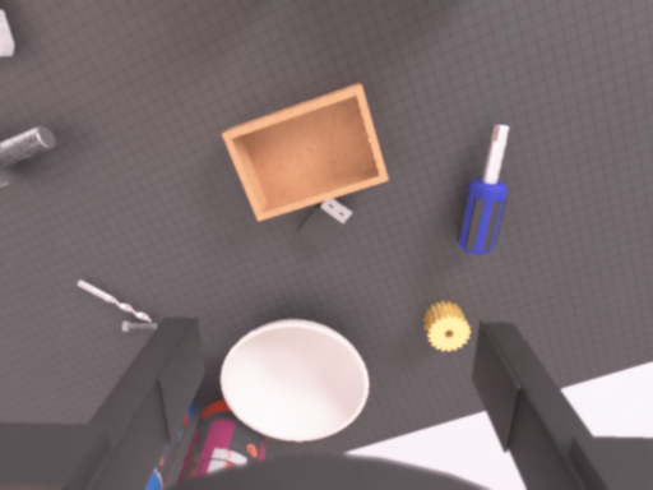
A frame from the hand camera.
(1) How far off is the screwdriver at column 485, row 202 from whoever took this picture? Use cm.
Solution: 30.1
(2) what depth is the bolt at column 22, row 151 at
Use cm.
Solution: 29.5
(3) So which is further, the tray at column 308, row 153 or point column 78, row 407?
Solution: point column 78, row 407
